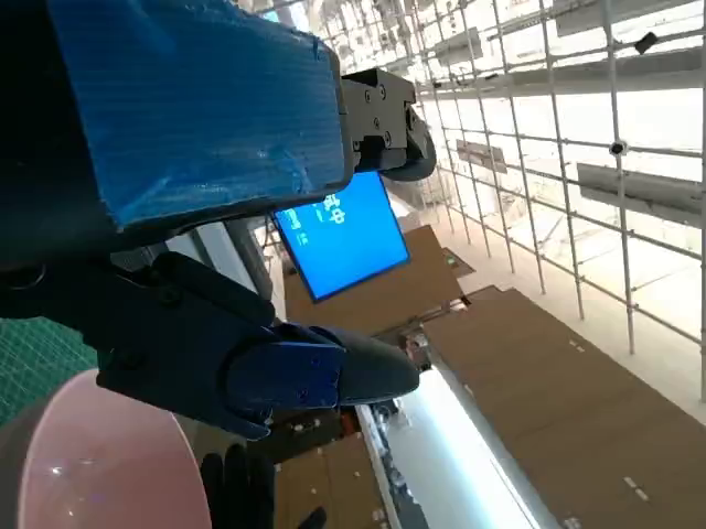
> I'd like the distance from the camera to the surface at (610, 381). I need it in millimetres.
roughly 2476mm
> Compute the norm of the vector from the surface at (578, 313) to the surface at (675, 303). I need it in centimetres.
roughly 74.1cm
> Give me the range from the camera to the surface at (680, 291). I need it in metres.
roughly 2.800m
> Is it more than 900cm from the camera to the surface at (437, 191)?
no
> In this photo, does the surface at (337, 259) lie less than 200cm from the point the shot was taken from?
yes
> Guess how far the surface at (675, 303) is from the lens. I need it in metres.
roughly 2.851m
